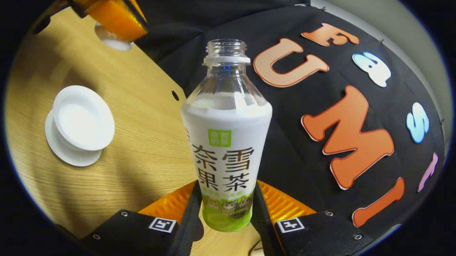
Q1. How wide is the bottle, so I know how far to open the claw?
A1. 0.05 m, roughly.

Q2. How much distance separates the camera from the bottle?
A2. Roughly 0.08 m from the viewpoint.

